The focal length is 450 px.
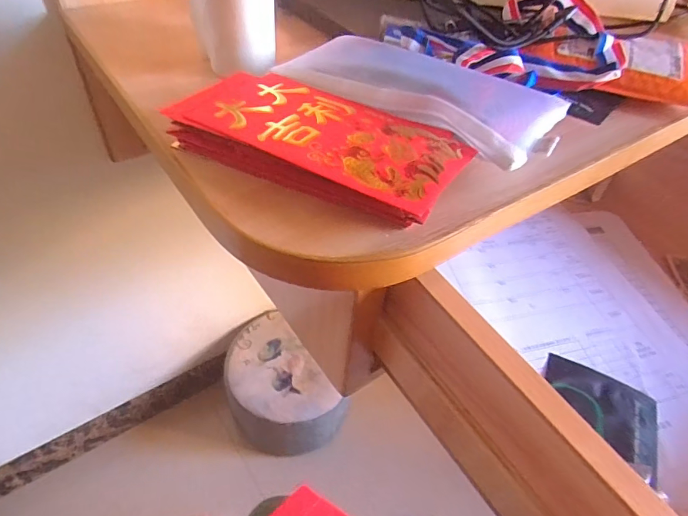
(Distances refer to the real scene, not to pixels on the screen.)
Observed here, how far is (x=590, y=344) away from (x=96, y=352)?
81.7 centimetres

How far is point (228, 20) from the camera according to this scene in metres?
0.344

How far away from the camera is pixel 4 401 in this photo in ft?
2.515

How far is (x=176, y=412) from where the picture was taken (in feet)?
3.320

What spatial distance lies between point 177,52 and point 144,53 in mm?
29

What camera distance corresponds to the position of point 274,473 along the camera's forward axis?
0.959 meters

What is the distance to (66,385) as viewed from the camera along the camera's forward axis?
0.819 meters

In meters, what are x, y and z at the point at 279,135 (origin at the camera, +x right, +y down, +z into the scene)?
(-0.040, -0.075, 0.272)

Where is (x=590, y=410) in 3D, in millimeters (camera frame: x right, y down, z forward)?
(195, 121, 358)

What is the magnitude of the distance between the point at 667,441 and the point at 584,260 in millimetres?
185

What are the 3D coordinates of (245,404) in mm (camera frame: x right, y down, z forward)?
(-193, 287, 872)

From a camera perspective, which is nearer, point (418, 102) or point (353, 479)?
point (418, 102)

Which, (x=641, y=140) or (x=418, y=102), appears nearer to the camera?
(x=418, y=102)

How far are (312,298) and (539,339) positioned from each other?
0.208 metres

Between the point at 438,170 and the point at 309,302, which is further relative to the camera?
the point at 309,302

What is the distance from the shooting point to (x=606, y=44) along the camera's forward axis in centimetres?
40.4

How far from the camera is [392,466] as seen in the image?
926 millimetres

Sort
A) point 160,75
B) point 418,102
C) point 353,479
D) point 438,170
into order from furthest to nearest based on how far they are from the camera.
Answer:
point 353,479
point 160,75
point 418,102
point 438,170

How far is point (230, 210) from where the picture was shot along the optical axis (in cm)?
25.3

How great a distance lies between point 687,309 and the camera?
440 millimetres

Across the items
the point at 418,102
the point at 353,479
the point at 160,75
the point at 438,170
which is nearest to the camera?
the point at 438,170

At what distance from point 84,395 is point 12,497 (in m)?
0.295

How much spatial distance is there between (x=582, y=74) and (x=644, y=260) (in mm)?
218
